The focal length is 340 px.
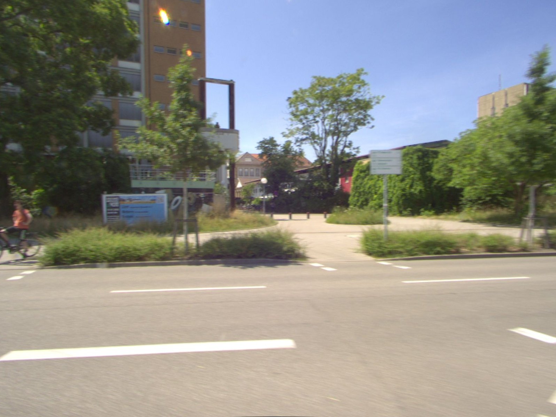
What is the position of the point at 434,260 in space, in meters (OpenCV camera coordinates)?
(4.90, 1.56, 10.70)

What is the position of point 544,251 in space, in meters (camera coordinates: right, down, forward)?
(9.20, 1.43, 11.88)

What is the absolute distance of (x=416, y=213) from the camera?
98.2 ft

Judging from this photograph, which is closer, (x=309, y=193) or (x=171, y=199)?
(x=171, y=199)

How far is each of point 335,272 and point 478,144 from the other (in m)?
17.9

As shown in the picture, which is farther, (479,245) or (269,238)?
(479,245)

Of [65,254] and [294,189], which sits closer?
[65,254]

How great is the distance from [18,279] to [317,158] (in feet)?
126

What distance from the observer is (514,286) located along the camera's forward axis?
6953 millimetres

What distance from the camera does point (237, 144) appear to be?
1085 inches

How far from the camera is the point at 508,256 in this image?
11.1 m

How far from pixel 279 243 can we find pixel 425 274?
4.22 m

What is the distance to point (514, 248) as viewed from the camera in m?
12.2

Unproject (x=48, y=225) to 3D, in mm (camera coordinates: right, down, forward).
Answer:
(-11186, 783, 16428)

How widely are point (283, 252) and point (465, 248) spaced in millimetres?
6600

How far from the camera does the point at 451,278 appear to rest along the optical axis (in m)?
7.86

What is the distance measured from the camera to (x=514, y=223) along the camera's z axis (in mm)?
21932

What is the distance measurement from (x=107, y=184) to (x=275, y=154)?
25881mm

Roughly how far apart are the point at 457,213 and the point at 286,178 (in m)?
26.3

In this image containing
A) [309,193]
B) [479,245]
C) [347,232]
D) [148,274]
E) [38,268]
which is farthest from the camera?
[309,193]

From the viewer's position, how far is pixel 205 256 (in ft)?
33.5

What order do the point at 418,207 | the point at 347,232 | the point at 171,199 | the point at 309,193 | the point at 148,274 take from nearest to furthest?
the point at 148,274 → the point at 347,232 → the point at 171,199 → the point at 418,207 → the point at 309,193

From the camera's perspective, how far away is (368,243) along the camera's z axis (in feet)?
37.3
